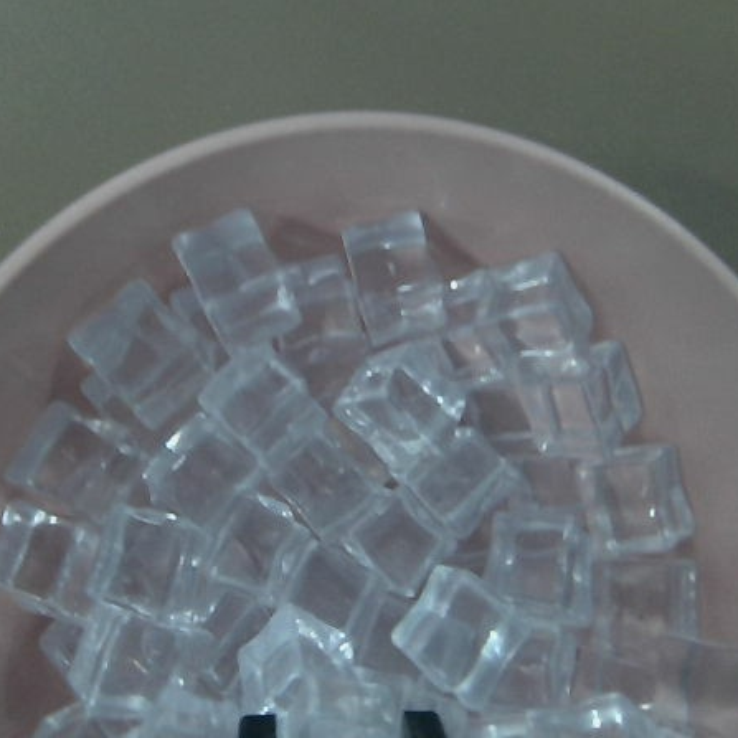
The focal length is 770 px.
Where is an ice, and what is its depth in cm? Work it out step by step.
Location: (228, 260)
Endpoints: (210, 224), (267, 342)
Apparent size = sqrt((267 - 210)^2 + (342 - 224)^2) = 131 px
Real size: about 3.2 cm
Distance from the camera = focal length * real size / apparent size = 770 * 3.2 / 131 = 18.8 cm
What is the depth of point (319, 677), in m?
0.166
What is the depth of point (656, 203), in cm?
27.5
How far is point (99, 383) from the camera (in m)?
0.180
